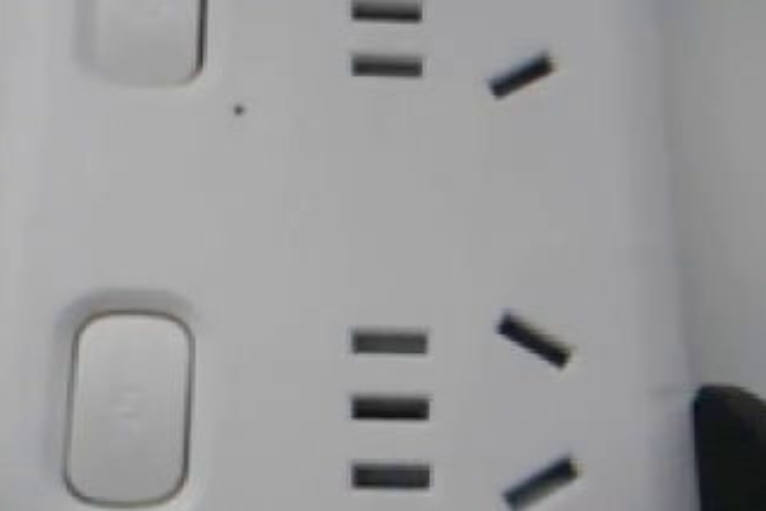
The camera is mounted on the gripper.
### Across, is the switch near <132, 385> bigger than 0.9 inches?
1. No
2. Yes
1. No

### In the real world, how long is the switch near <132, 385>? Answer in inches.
0.6 inches

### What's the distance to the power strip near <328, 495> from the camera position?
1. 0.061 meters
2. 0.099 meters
2. 0.099 meters

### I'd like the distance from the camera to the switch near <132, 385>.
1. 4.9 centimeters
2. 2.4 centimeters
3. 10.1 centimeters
3. 10.1 centimeters

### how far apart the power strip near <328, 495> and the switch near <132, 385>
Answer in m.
0.019 meters

